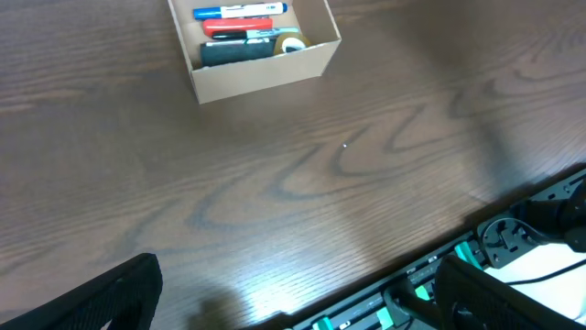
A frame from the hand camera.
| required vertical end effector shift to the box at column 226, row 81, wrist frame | Up by 0.2 centimeters. |
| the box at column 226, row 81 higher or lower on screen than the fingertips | Higher. |
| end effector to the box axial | 31.6 centimeters. |
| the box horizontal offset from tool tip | Left by 8.7 centimeters. |
